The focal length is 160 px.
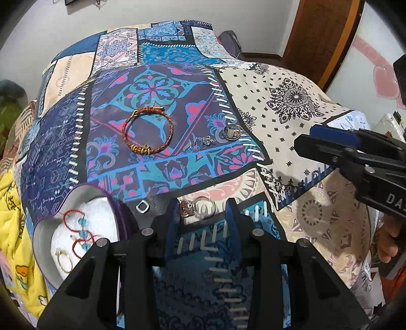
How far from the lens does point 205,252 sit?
111mm

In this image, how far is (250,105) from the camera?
0.210 metres

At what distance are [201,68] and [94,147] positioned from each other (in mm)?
204

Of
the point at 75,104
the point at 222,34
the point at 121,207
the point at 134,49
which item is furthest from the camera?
the point at 222,34

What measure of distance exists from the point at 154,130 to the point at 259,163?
0.122 meters

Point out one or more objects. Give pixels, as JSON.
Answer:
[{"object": "silver ring", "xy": [196, 207]}]

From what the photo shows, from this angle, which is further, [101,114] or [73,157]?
[101,114]

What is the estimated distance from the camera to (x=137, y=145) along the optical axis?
0.157 m

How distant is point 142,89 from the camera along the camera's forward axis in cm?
18.1

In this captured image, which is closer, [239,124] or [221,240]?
[221,240]

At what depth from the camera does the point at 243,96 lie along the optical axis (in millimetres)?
211

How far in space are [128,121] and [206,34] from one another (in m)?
0.628

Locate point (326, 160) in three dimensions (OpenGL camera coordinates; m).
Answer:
(0.091, 0.002, -0.089)

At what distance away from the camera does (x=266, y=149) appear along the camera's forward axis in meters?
0.176

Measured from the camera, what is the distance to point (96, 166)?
13.6 centimetres

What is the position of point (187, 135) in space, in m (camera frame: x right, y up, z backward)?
(-0.018, 0.031, -0.174)

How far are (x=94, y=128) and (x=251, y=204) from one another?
7.75 inches

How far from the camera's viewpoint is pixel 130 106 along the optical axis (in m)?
0.172
